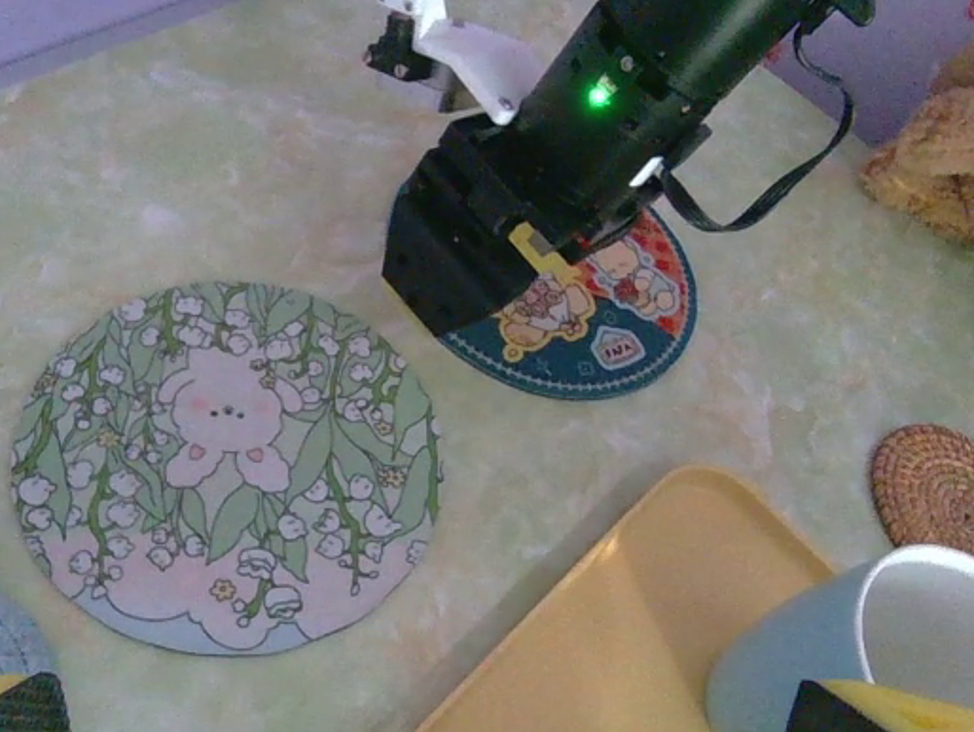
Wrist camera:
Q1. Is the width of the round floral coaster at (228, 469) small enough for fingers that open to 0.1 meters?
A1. no

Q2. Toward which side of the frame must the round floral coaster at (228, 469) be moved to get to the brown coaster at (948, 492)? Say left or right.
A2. right

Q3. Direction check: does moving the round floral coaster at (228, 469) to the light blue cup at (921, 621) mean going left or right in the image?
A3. right

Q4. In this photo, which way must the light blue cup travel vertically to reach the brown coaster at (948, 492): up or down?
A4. up

